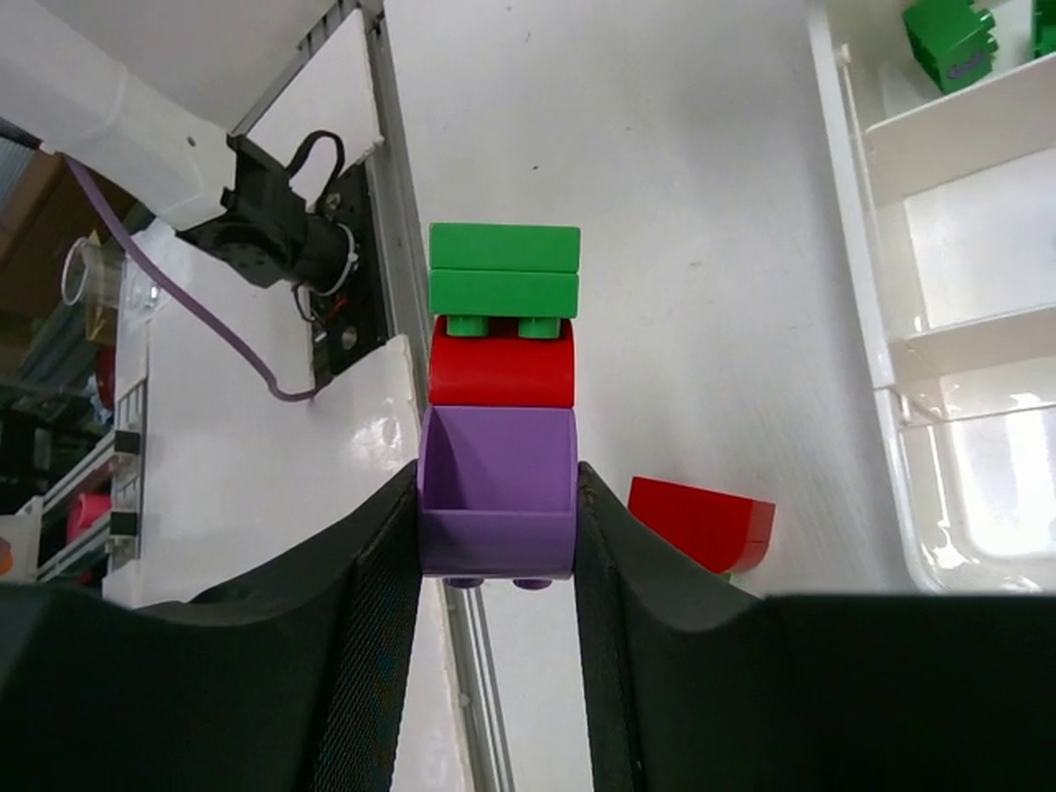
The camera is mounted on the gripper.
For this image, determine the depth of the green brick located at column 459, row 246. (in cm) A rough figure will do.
13 cm
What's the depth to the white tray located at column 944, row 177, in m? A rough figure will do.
0.29 m
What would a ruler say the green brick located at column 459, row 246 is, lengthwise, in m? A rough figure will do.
0.03 m
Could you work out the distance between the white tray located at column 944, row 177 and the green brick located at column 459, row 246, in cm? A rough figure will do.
26 cm
